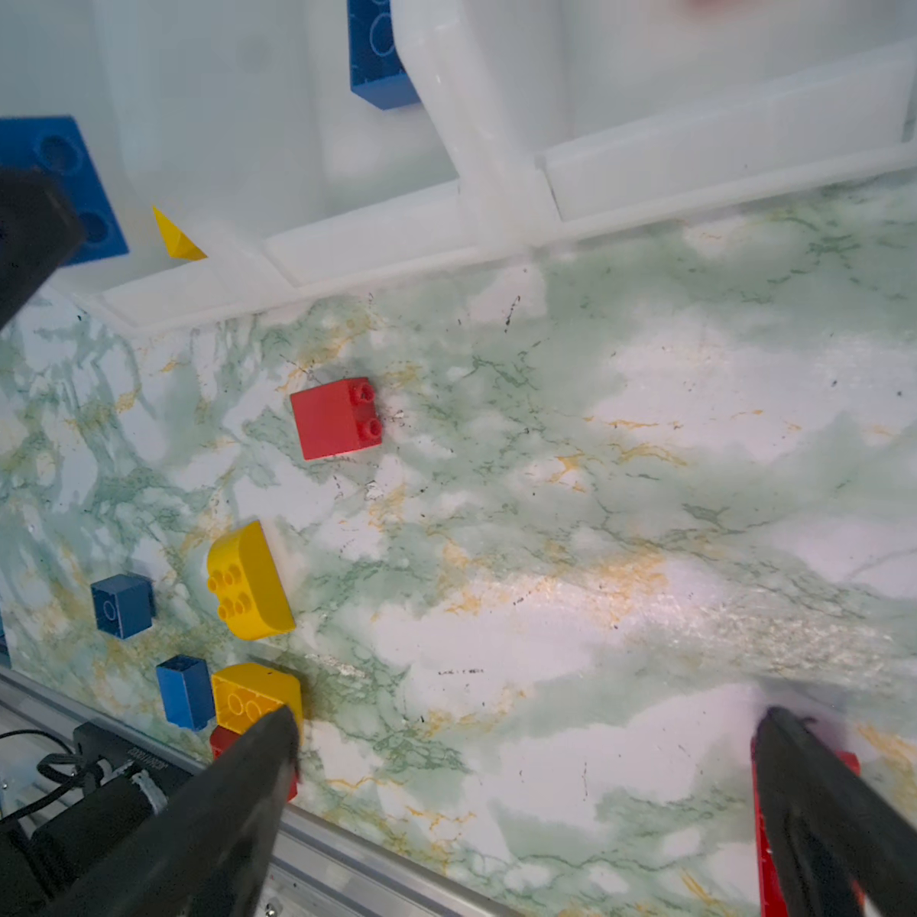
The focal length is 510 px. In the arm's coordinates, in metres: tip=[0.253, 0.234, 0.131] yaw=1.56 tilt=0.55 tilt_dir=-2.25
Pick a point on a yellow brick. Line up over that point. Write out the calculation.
Yellow brick: at (243, 581)
Going straight down, the gripper lands at: (645, 544)
Gap right in the picture ≈ -0.218 m
Gap up in the picture ≈ -0.045 m
Picture right, in the arm's axes = (cos(yaw), sin(yaw)) = (cos(1.56), sin(1.56)) = (0.011, 1.000)
Picture up, in the arm's axes = (-sin(yaw), cos(yaw)) = (-1.000, 0.011)
Move = gap right × picture right + gap up × picture up = -0.218 × (0.011, 1.000) + (-0.045) × (-1.000, 0.011) = (0.043, -0.218) m
New position = tip + move = (0.253, 0.234) + (0.043, -0.218) = (0.296, 0.016) m
Length of the move = √(0.043² + (-0.218)²) = 0.222 m
Lined up before moving (within 0.02 m)? 0.222 ≥ 0.02, so no
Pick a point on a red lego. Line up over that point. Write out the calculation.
Red lego: at (339, 425)
Going straight down, the gripper lands at: (645, 544)
Gap right in the picture ≈ -0.140 m
Gap up in the picture ≈ 0.040 m
Picture right, in the arm's axes = (cos(yaw), sin(yaw)) = (cos(1.56), sin(1.56)) = (0.011, 1.000)
Picture up, in the arm's axes = (-sin(yaw), cos(yaw)) = (-1.000, 0.011)
Move = gap right × picture right + gap up × picture up = -0.140 × (0.011, 1.000) + 0.040 × (-1.000, 0.011) = (-0.042, -0.140) m
New position = tip + move = (0.253, 0.234) + (-0.042, -0.140) = (0.211, 0.094) m
Length of the move = √((-0.042)² + (-0.140)²) = 0.146 m
Lined up before moving (within 0.02 m)? 0.146 ≥ 0.02, so no
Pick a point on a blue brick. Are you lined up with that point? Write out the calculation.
Blue brick: at (186, 689)
Going straight down, the gripper lands at: (645, 544)
Gap right in the picture ≈ -0.292 m
Gap up in the picture ≈ -0.129 m
Picture right, in the arm's axes = (cos(yaw), sin(yaw)) = (cos(1.56), sin(1.56)) = (0.011, 1.000)
Picture up, in the arm's axes = (-sin(yaw), cos(yaw)) = (-1.000, 0.011)
Move = gap right × picture right + gap up × picture up = -0.292 × (0.011, 1.000) + (-0.129) × (-1.000, 0.011) = (0.126, -0.293) m
New position = tip + move = (0.253, 0.234) + (0.126, -0.293) = (0.379, -0.059) m
Length of the move = √(0.126² + (-0.293)²) = 0.319 m
Lined up (within 0.02 m)? 0.319 ≥ 0.02, so no
